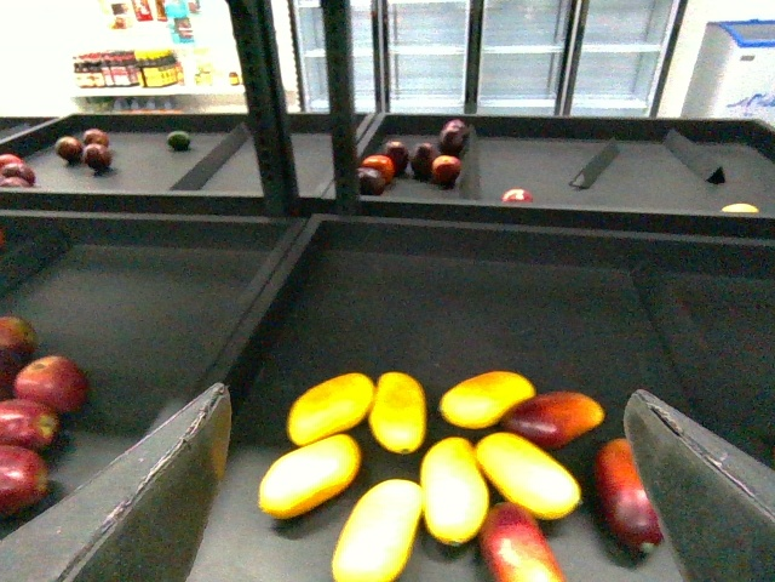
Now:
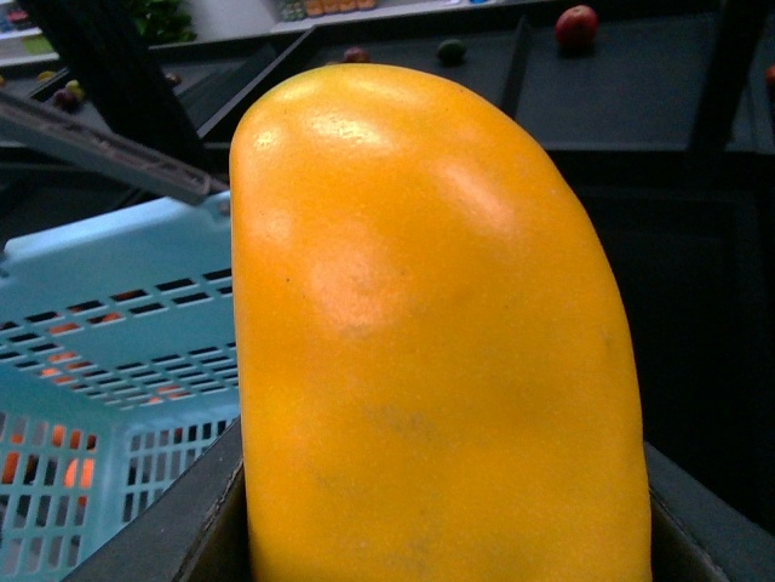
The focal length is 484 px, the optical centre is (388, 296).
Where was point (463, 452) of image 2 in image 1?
out of view
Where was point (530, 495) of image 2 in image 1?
out of view
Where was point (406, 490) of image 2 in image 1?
out of view
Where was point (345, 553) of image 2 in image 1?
out of view
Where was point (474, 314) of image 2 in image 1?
out of view
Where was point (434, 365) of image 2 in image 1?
out of view
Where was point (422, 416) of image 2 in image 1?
out of view
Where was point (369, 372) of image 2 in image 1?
out of view
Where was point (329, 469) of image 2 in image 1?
out of view
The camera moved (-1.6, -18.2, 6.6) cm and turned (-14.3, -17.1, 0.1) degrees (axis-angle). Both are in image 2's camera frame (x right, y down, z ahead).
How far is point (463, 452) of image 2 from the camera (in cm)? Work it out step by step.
Same point in image 1: out of view, so can't triangulate
Estimated depth ≈ 6.2 cm
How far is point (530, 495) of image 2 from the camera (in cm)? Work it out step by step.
Same point in image 1: out of view, so can't triangulate
Estimated depth ≈ 6.2 cm
